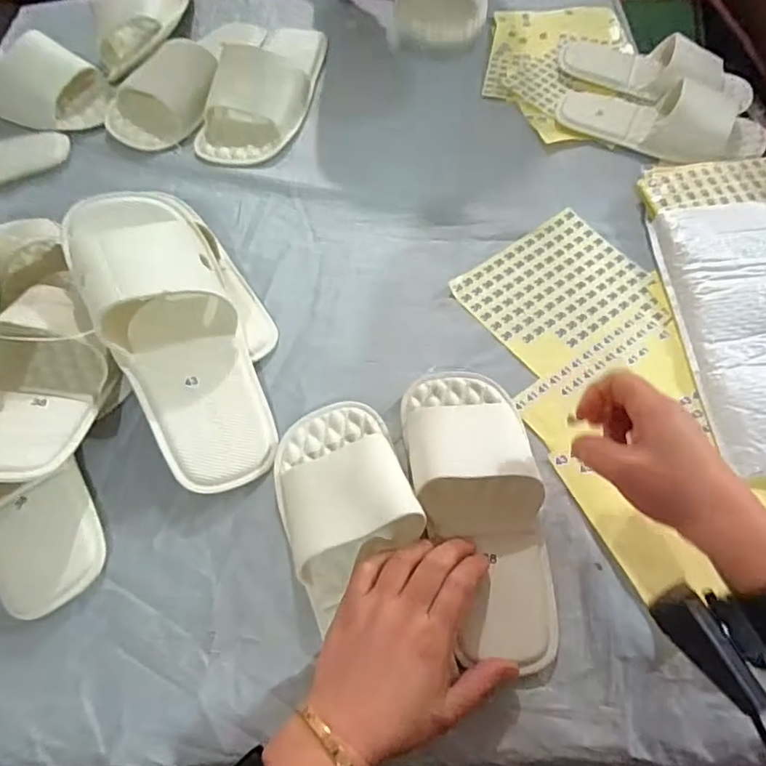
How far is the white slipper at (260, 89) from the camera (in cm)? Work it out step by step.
Edges: (282, 28), (241, 167)
Physical size across the view: about 18.0 cm
Size in the image = sqrt((282 - 241)^2 + (167 - 28)^2) = 145 px
Focal length: about 550 px
Depth = focal length * physical size / size in the image = 550 * 18.0 / 145 = 68.3 cm
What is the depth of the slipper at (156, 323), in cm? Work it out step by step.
Edges: (110, 193), (261, 476)
Physical size across the view: about 26.9 cm
Size in the image = sqrt((261 - 110)^2 + (476 - 193)^2) = 321 px
Depth = focal length * physical size / size in the image = 550 * 26.9 / 321 = 46.1 cm
